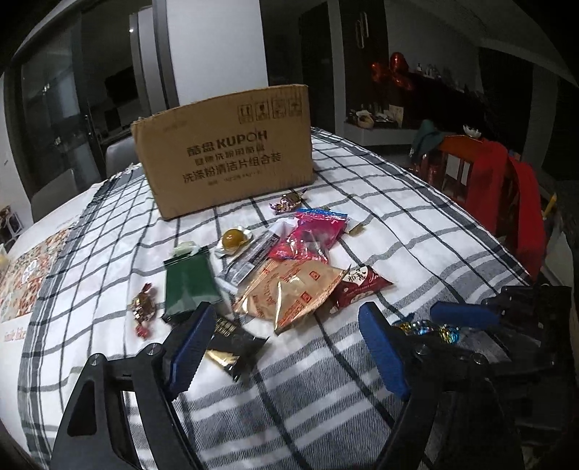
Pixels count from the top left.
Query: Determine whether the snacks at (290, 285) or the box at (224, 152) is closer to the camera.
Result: snacks
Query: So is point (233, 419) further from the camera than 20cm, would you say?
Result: No
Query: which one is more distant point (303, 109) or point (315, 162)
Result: point (315, 162)
